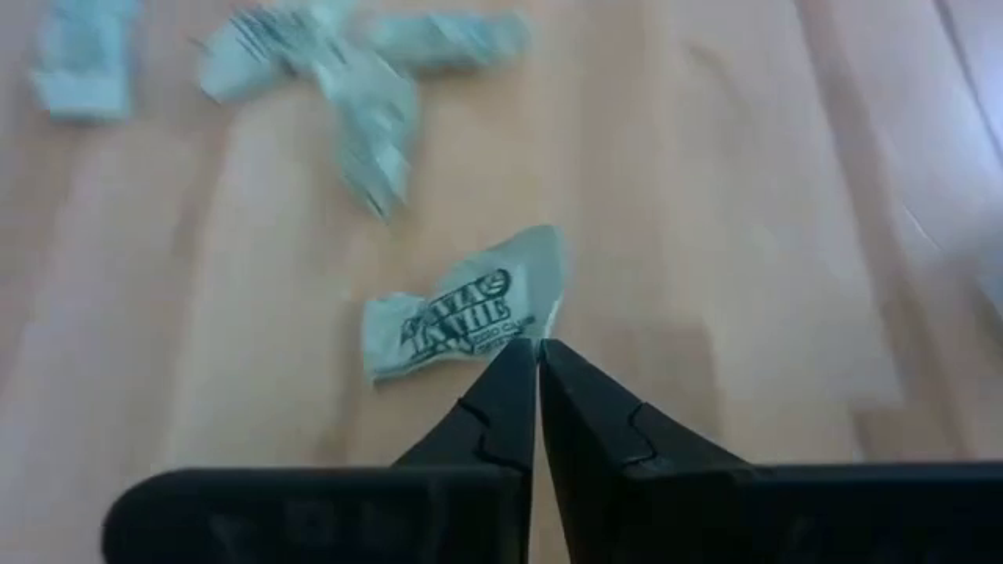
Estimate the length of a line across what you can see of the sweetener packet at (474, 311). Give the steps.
True span ~ 5.4 cm
Opposite edges: (364, 362), (565, 270)
Span in the image = sqrt((565 - 364)**2 + (362 - 270)**2) = 221 px
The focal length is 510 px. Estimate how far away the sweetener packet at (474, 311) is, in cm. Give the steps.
Depth = focal length * true span / span in the image = 510 * 5.4 / 221 = 12.5 cm
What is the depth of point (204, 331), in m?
0.129
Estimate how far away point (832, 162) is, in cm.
14.0
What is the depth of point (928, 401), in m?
0.116
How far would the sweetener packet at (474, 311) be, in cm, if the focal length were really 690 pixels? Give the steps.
Depth = focal length * true span / span in the image = 690 * 5.4 / 221 = 16.9 cm
